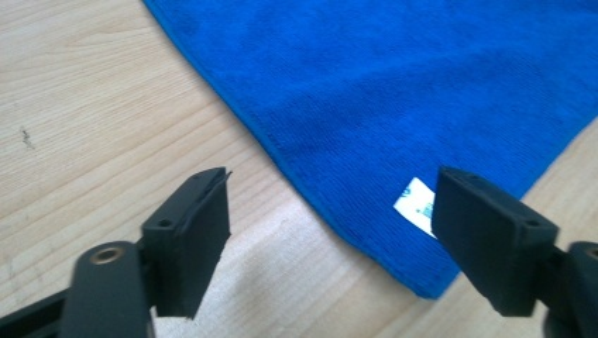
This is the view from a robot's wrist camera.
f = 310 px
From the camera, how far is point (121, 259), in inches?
2.5 inches
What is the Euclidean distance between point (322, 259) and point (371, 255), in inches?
0.8 inches
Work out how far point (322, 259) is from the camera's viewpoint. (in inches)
5.3 inches
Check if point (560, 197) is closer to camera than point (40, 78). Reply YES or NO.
YES
